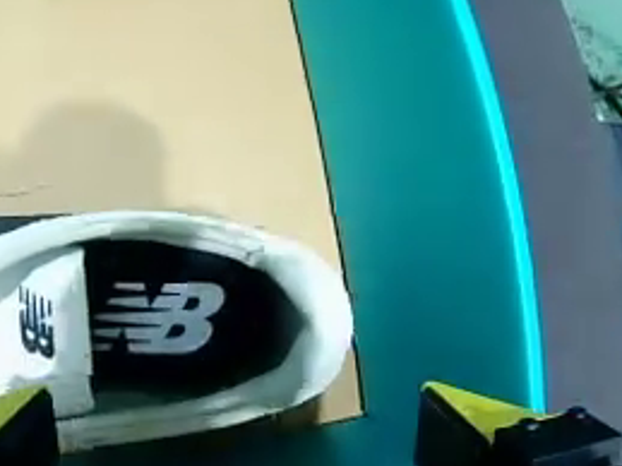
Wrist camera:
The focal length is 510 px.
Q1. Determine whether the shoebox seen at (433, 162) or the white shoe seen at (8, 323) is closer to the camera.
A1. The white shoe.

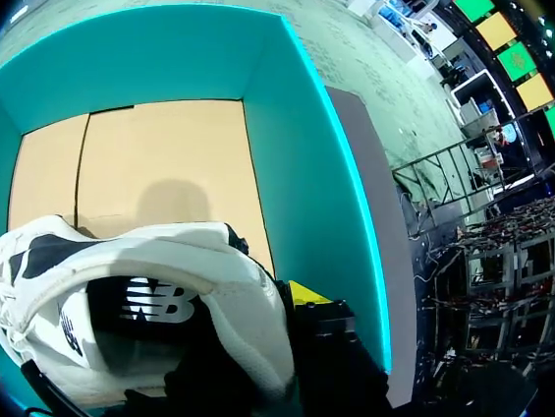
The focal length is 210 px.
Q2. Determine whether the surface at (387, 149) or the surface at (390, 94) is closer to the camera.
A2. The surface at (387, 149).

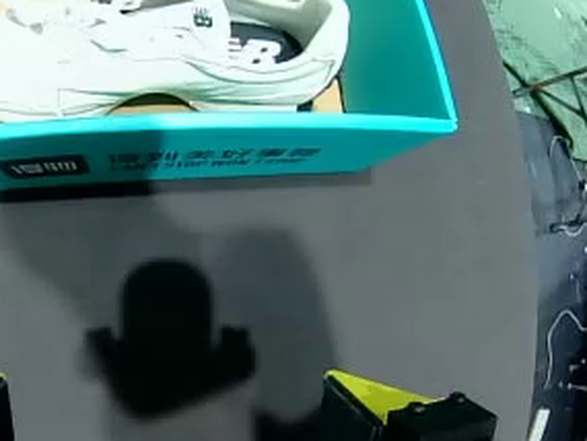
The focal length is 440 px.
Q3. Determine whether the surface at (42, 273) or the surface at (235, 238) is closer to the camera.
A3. The surface at (42, 273).

